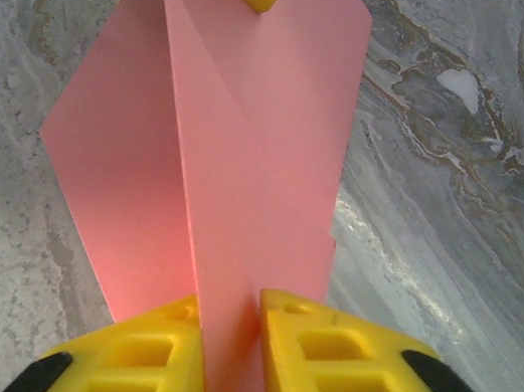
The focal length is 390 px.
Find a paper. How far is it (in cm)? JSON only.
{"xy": [196, 156], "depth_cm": 8.5}
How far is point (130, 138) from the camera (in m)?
0.13
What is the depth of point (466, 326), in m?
0.13
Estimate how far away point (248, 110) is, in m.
0.11
